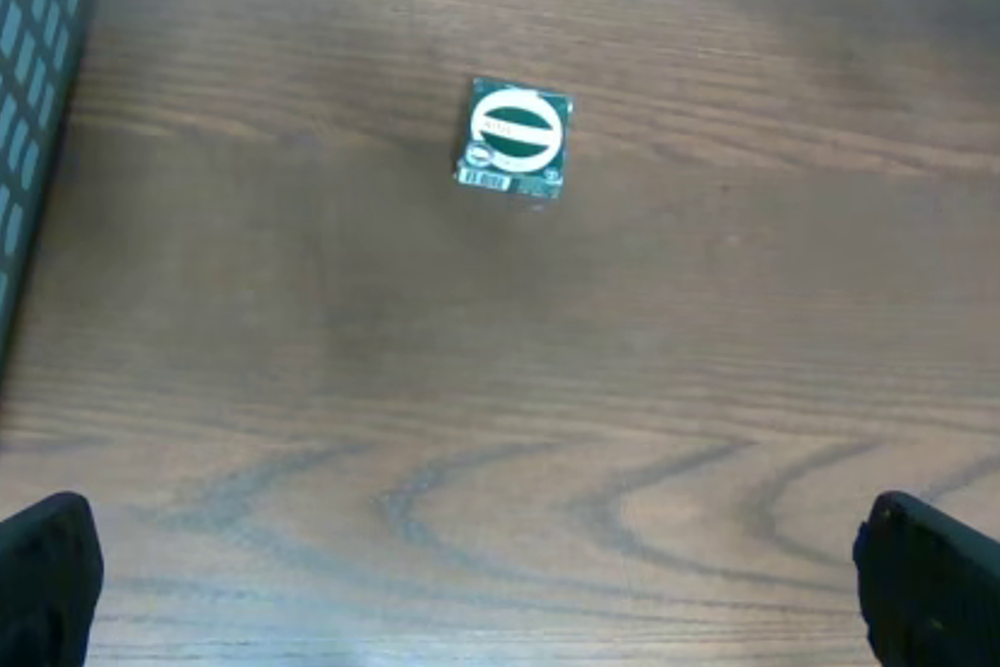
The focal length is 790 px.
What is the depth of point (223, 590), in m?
0.399
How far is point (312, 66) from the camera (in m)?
0.507
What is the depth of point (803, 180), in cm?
52.6
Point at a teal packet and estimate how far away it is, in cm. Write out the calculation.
Pixel: (518, 126)
Edge pixels: (506, 193), (526, 88)
Apparent size = sqrt((526 - 506)^2 + (193 - 88)^2) = 107 px
Actual size: about 6.7 cm
Depth = focal length * actual size / apparent size = 790 * 6.7 / 107 = 49.5 cm
